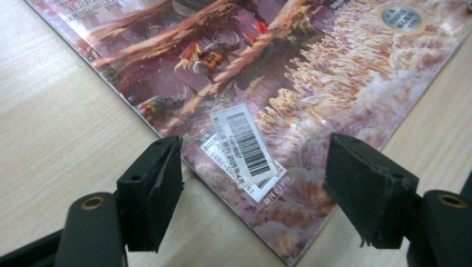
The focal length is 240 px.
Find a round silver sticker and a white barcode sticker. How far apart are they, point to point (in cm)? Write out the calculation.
Round silver sticker: at (400, 18), depth ≈ 16.1 cm
White barcode sticker: at (246, 152), depth ≈ 11.7 cm
Difference across the image ≈ 13.6 cm
Depth difference = 16.1 − 11.7 = 4.4 cm
Total distance = √(difference across the image² + depth difference²) = √(13.6² + 4.4²) = 14.3 cm
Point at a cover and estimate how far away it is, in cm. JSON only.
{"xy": [326, 65], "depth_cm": 14.0}
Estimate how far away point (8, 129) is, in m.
0.121
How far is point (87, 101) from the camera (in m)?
0.130
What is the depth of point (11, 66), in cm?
13.9
